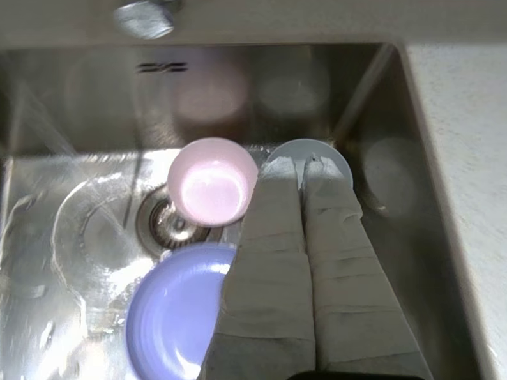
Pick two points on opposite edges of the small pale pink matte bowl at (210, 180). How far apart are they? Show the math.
Real span ≈ 12.3 cm
Edge pixels: (197, 223), (224, 138)
Span in the image = √((224 - 197)² + (223 - 138)²) = 89 px
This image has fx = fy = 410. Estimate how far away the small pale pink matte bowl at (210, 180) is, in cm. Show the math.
Distance = focal length × real span / span in the image = 410 × 12.3 / 89 = 56.7 cm
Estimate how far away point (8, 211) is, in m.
0.56
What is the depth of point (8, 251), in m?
0.54
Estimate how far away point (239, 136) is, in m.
0.58
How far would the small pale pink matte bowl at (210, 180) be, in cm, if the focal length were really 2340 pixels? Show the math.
Distance = focal length × real span / span in the image = 2340 × 12.3 / 89 = 323.4 cm
